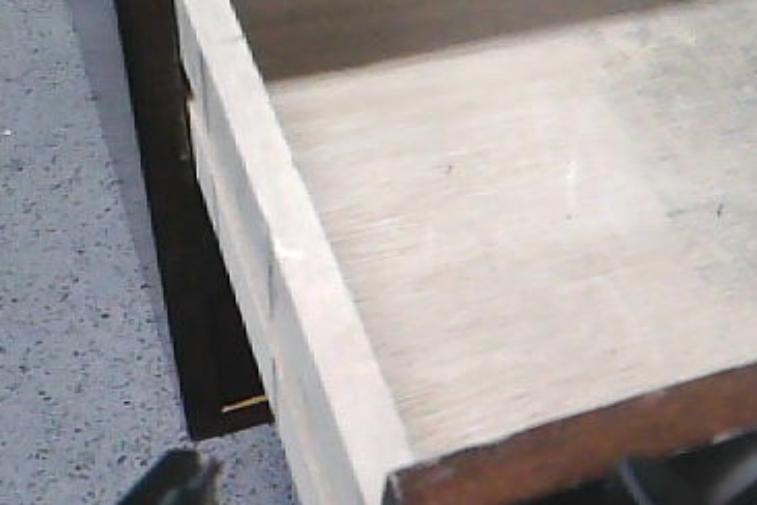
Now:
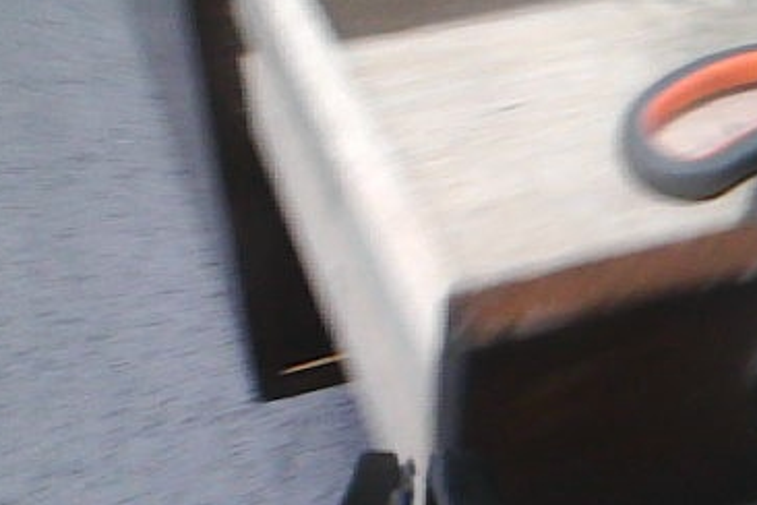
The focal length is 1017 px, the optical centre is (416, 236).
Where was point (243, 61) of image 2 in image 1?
[183, 105]
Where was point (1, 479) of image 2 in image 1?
out of view
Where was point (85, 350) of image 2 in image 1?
[18, 382]
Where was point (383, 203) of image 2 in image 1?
[326, 320]
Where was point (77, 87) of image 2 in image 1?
[13, 87]
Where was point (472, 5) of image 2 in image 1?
[428, 37]
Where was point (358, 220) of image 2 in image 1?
[299, 336]
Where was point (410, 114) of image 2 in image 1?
[361, 162]
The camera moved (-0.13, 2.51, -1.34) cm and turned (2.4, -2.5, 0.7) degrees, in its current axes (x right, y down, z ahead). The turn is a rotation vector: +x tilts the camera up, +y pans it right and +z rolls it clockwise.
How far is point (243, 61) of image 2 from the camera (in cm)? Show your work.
In image 1: (183, 105)
Lens distortion: small
With the camera's turn undone = (183, 105) rotated by (-2.4, 2.5, -0.7) degrees = (229, 152)
Shift in y = 152 - 61 = 91 px
Pixels from centre = 152 - 236 = -84 px
Depth = (focal length * move down - pixels from centre * move ahead) / shift = (1017 * 2.51 - (-84) * (-1.34)) / 91 = (2552.67 - 112.56) / 91 = 2440.11 / 91 = 26.8 cm
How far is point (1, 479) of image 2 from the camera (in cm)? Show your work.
In image 1: out of view, so can't triangulate
Depth by eye ~ 32.8 cm
